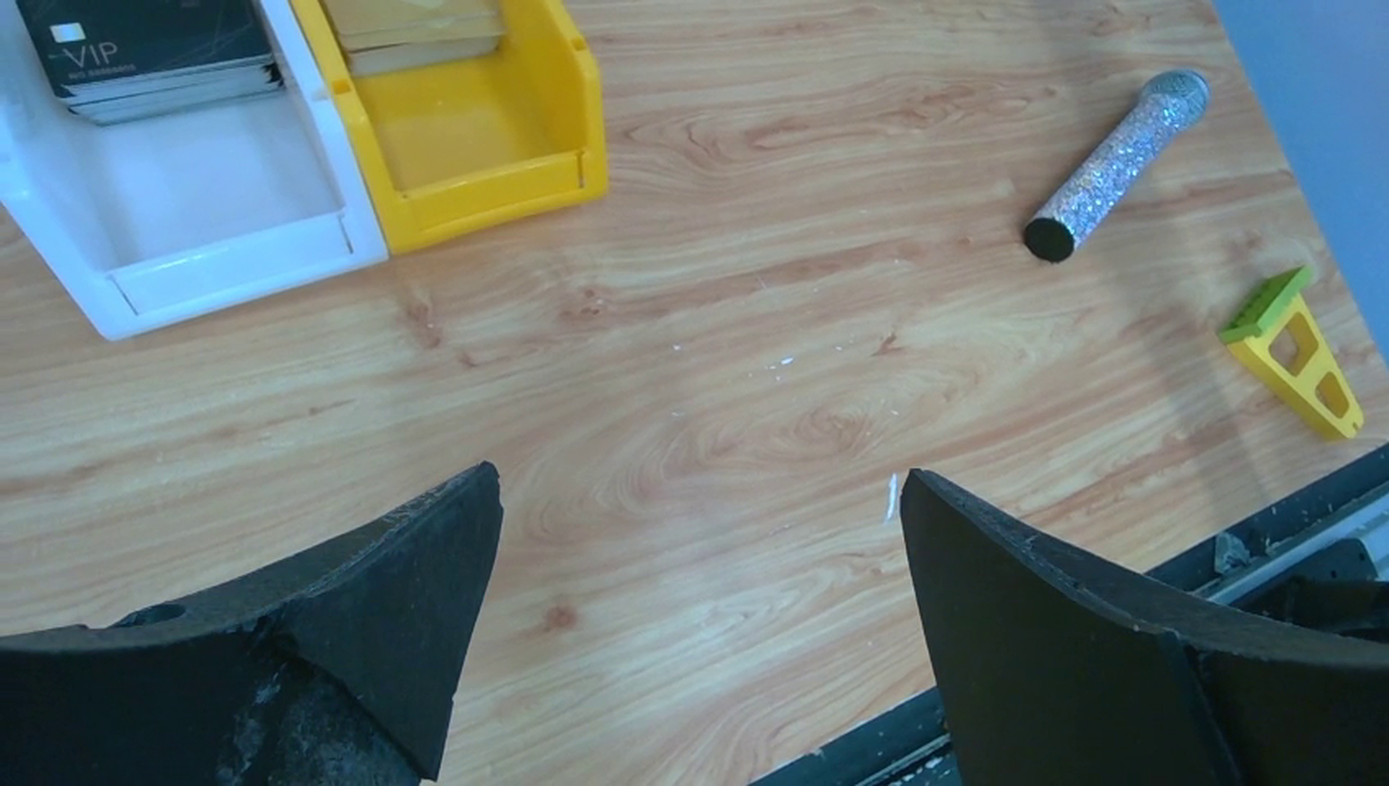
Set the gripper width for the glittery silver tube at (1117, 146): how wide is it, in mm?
The width of the glittery silver tube at (1117, 146) is 39 millimetres.
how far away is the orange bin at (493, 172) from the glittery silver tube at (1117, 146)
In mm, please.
Going straight from the glittery silver tube at (1117, 146) to the orange bin at (493, 172) covers 462 millimetres.
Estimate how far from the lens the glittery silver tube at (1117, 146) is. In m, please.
Measured from the camera, the glittery silver tube at (1117, 146) is 0.532 metres away.
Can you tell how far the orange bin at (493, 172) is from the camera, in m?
Along the camera's viewing axis, the orange bin at (493, 172) is 0.352 metres out.
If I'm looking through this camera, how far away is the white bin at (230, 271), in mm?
From the lens, the white bin at (230, 271) is about 309 millimetres away.
